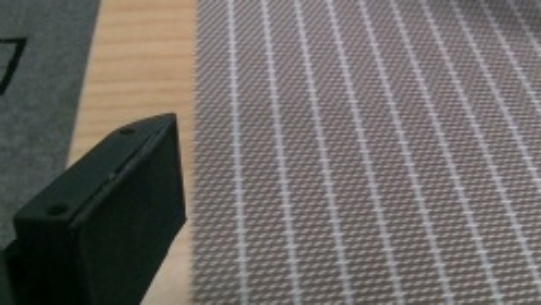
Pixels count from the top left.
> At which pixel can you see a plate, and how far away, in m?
plate not visible
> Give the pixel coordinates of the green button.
no green button visible
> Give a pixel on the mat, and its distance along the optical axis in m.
(365,123), 0.148 meters
